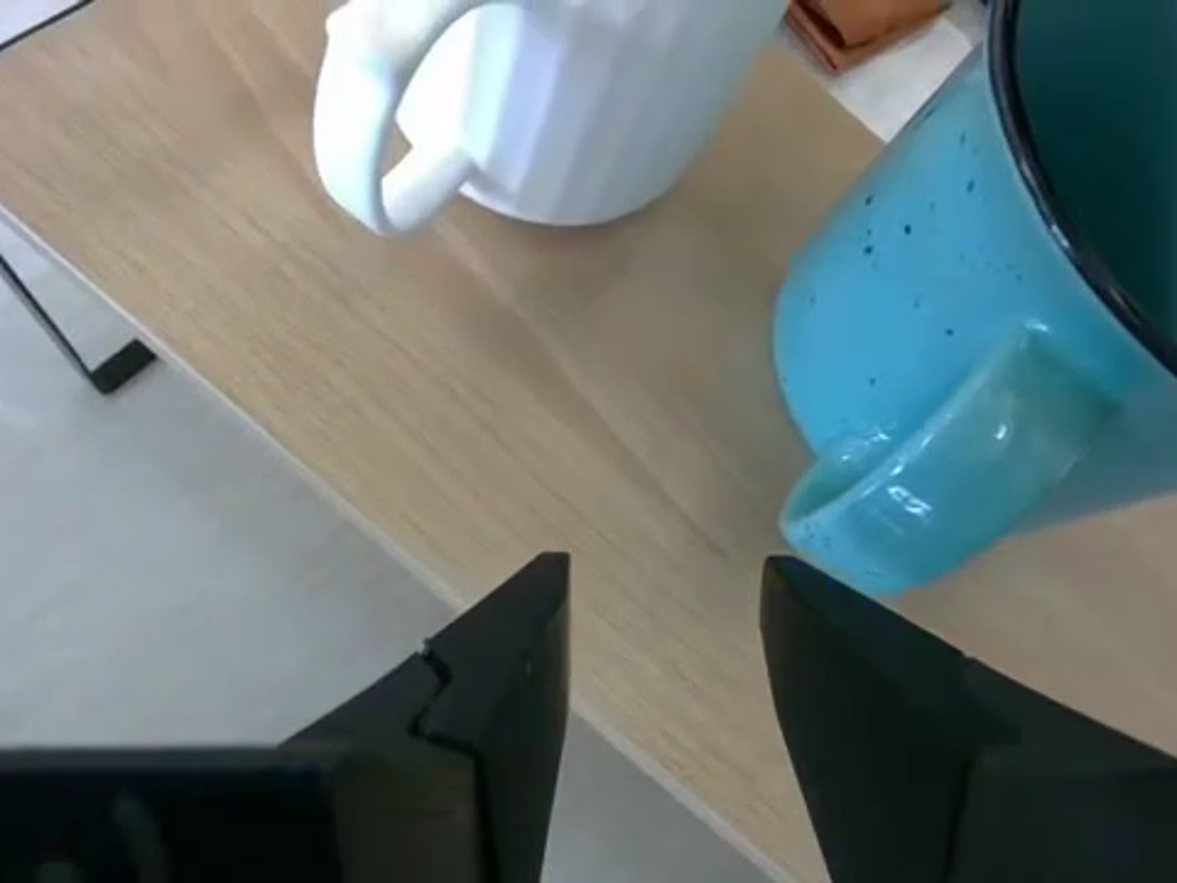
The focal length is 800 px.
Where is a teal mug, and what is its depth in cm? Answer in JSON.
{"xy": [1072, 342], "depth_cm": 12.8}
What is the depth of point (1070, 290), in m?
0.123
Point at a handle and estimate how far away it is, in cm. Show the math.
Position in the image: (903, 504)
Endpoints: (922, 427), (992, 543)
Span in the image = sqrt((992 - 922)**2 + (543 - 427)**2) = 135 px
Physical span ~ 2.5 cm
Distance = focal length * physical span / span in the image = 800 * 2.5 / 135 = 14.8 cm
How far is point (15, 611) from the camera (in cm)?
27.4
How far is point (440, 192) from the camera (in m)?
0.169
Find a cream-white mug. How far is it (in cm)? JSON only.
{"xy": [555, 99], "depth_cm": 15.1}
